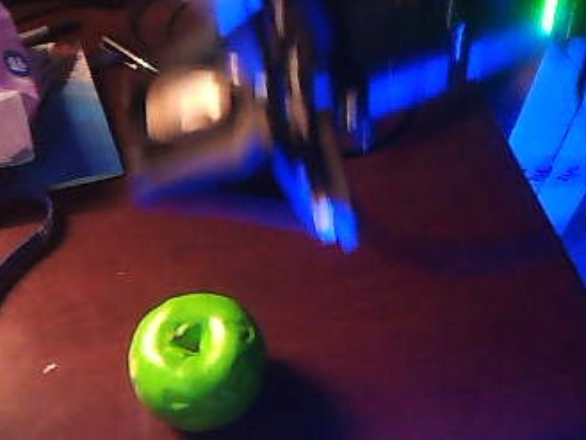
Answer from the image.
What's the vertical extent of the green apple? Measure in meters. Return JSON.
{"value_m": 0.073}
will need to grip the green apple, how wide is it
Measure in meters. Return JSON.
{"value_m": 0.079}
